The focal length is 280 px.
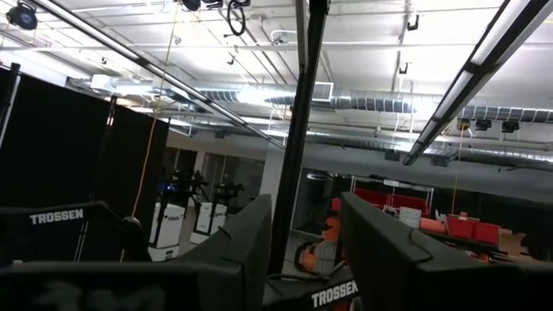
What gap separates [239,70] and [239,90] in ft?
1.026

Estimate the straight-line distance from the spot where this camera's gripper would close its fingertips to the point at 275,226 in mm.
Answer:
583

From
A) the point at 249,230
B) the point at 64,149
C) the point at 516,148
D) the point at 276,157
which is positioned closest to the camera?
the point at 249,230

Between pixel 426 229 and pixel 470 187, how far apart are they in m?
3.493

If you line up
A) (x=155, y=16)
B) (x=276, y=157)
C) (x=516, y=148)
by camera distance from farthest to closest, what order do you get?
(x=276, y=157)
(x=516, y=148)
(x=155, y=16)

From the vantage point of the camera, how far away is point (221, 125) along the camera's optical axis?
5.413m

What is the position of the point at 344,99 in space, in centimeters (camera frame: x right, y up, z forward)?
(95.4, 81.9, 399.5)

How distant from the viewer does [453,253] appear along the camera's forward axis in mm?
62

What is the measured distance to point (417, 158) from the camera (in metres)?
5.061

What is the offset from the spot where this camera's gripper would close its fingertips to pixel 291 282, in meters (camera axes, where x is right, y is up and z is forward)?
(0.010, -0.166, 0.303)

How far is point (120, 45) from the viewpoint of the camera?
239.1cm

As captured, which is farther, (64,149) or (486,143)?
(486,143)

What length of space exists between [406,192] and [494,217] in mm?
1501

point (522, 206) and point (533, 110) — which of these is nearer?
point (533, 110)

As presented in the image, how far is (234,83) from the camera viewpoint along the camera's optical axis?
4.484 metres

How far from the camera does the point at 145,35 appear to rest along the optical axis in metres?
3.671

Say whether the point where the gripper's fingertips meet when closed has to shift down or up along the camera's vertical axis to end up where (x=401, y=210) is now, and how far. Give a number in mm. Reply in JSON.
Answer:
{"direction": "down", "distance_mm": 373}

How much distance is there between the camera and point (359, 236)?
0.085m

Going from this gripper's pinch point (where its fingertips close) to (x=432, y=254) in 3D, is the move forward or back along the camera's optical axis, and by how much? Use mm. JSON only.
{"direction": "back", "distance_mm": 48}

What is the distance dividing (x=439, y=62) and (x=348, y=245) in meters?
3.786

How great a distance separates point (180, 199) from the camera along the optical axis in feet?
12.650

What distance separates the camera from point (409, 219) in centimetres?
200.1

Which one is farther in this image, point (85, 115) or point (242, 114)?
point (242, 114)

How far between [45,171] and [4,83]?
519 millimetres

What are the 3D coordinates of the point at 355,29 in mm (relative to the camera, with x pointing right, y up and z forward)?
(838, 1367, 2990)

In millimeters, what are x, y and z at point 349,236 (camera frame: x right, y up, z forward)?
(24, -26, 93)

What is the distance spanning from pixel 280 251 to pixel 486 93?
13.744 feet
